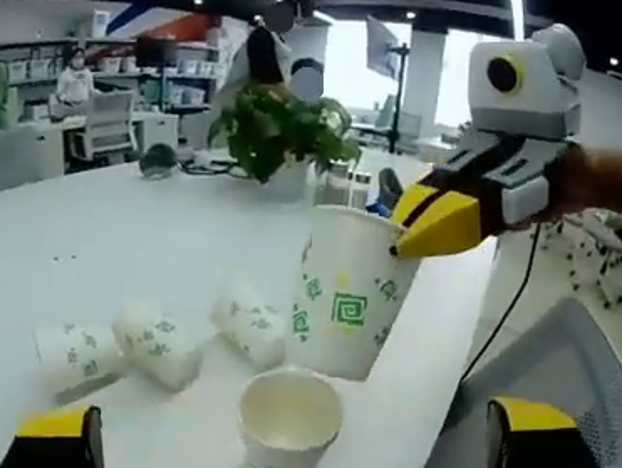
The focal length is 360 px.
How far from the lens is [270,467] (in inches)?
7.76

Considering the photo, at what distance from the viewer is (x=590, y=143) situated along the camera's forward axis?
12.865 ft

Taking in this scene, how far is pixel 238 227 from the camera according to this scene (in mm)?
723

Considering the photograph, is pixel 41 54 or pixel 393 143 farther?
pixel 41 54

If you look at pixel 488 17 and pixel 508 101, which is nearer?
pixel 508 101

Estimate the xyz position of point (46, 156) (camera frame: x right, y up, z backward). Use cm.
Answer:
(-200.5, 60.7, -210.7)

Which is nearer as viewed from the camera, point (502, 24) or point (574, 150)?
point (574, 150)

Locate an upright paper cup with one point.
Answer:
(289, 426)

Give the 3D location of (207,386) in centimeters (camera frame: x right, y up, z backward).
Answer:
(-10.5, -15.6, -32.9)

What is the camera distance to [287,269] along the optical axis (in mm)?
585

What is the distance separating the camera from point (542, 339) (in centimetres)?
30.0

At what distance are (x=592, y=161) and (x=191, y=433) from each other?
0.409 metres

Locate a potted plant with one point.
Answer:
(282,135)

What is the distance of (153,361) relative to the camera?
0.294 meters

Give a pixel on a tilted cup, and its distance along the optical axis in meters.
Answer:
[346, 294], 0.173 meters

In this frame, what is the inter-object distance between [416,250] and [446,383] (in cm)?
28.4

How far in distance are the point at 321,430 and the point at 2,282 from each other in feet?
1.738

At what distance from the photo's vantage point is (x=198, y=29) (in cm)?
543.5

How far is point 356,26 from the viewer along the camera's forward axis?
539.4cm

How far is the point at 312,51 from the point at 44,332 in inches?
257.66
